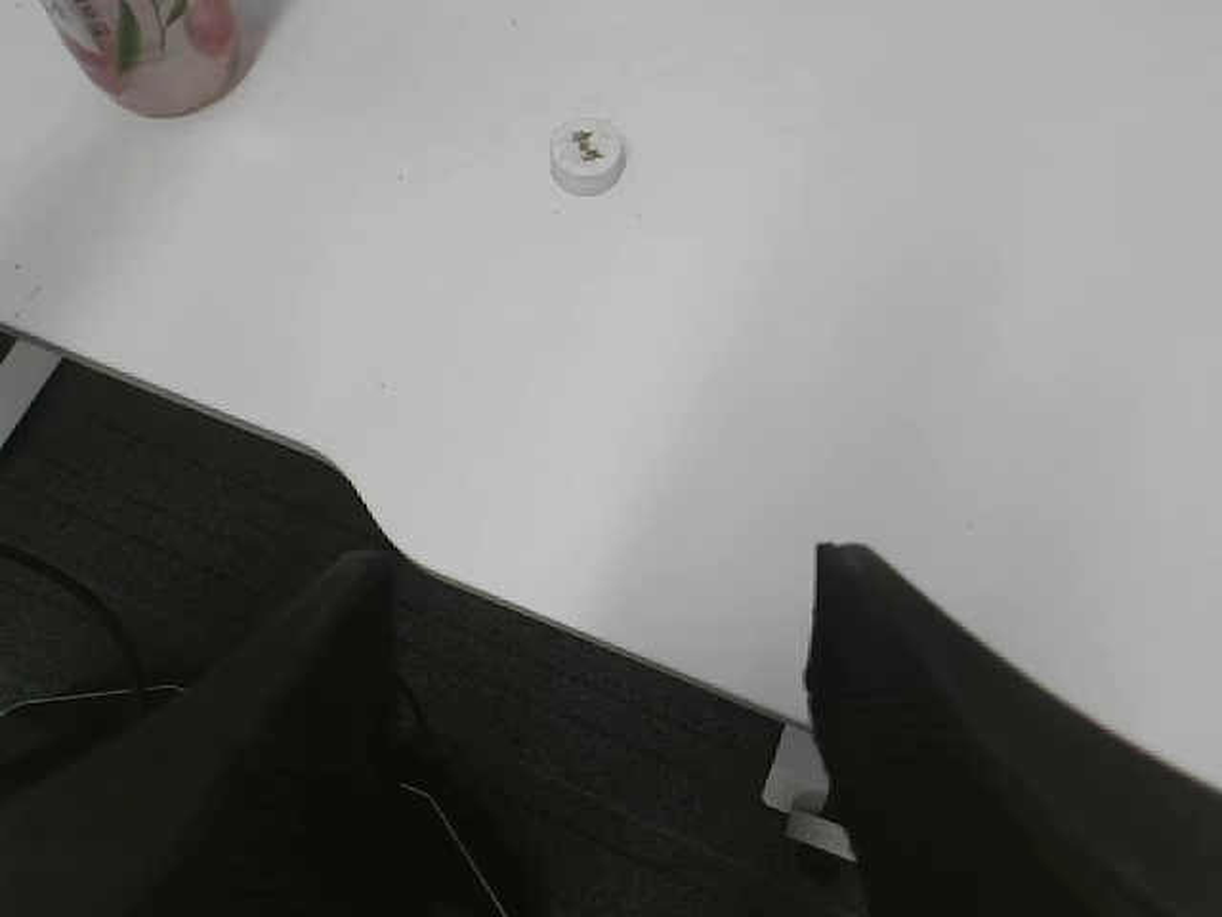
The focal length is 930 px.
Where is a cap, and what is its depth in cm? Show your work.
Pixel: (587, 155)
Opposite edges: (550, 157), (625, 157)
Size in the image = 625 − 550 = 75 px
Physical size ≈ 3.0 cm
Distance = focal length × physical size ÷ size in the image = 930 × 3.0 ÷ 75 = 37.2 cm
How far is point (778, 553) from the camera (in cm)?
32.5
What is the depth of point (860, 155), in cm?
38.0
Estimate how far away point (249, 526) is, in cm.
112.3
